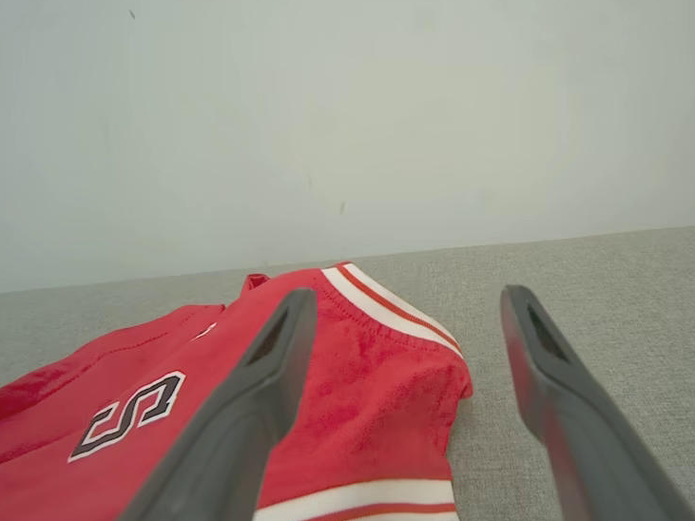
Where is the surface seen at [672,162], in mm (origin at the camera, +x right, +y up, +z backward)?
(381, 118, -501)

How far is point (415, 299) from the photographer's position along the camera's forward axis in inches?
13.67

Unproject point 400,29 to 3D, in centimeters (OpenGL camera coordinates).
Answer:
(5.8, 24.7, -51.1)

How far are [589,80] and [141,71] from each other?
50.8 cm

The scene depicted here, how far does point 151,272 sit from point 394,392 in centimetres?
58.1

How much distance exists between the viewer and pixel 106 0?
22.11 inches

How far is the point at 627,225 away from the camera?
0.540m

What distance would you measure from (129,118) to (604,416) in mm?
649

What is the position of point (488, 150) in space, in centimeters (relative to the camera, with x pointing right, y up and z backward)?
(16.6, 13.1, -54.1)

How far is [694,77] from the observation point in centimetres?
46.4

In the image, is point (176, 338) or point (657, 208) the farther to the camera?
point (657, 208)

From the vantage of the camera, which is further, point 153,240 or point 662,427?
point 153,240

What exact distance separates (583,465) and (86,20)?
67.2 centimetres

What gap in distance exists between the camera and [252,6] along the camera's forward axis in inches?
20.97

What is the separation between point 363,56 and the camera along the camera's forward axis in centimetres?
53.0

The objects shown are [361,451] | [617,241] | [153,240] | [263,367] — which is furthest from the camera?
[153,240]

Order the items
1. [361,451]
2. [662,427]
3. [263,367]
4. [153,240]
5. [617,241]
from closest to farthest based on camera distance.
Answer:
[263,367], [361,451], [662,427], [617,241], [153,240]

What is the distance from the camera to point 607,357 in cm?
24.9

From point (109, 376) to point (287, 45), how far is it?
0.403 metres

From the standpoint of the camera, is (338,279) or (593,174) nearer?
(338,279)

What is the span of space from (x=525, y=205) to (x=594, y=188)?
0.085 meters

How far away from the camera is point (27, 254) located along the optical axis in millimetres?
724

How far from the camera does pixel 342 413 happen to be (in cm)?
18.8
